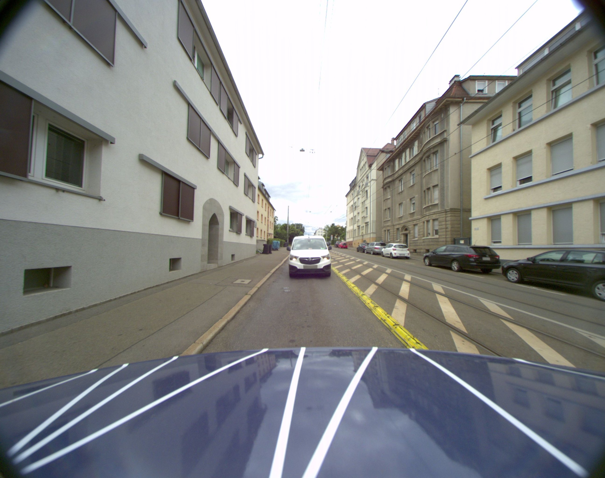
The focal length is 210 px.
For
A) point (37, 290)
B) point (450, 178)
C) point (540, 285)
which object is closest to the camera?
point (37, 290)

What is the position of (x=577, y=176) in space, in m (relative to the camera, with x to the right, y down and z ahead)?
(12.18, -2.89, 9.46)

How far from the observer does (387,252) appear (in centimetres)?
2130

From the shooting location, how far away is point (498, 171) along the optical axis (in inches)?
537

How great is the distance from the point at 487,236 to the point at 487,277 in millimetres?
5460

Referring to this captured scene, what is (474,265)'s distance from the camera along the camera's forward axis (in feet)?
34.0

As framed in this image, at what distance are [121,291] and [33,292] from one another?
140cm

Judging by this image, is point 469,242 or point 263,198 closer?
point 469,242

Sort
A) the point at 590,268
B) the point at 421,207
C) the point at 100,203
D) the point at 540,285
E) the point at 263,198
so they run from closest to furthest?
the point at 100,203 → the point at 590,268 → the point at 540,285 → the point at 421,207 → the point at 263,198

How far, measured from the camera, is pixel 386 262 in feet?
55.3

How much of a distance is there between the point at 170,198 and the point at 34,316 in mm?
4095

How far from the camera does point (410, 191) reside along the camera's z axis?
2548cm

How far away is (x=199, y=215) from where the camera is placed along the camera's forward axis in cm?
847

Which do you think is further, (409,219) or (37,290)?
(409,219)

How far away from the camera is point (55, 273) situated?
3.60 m

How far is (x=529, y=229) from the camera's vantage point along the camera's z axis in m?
11.7

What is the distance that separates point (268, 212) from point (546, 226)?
36491mm

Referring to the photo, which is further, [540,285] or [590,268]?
[540,285]

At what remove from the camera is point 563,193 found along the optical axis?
9971 millimetres

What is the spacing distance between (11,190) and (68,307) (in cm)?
205

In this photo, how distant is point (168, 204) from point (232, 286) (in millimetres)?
3252

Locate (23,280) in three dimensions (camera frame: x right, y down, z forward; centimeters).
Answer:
(-421, 59, 320)

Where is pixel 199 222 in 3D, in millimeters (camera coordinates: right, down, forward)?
(-4154, -750, 8501)
